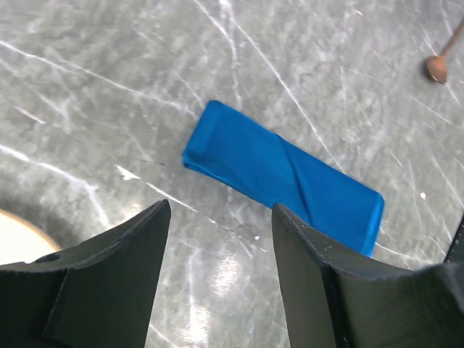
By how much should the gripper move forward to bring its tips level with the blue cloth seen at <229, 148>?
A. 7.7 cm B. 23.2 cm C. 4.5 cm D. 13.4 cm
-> D.
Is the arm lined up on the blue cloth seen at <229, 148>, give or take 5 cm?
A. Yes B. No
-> B.
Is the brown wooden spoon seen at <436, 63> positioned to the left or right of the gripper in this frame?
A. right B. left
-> A.
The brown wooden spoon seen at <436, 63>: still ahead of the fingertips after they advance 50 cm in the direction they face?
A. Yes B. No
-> B.
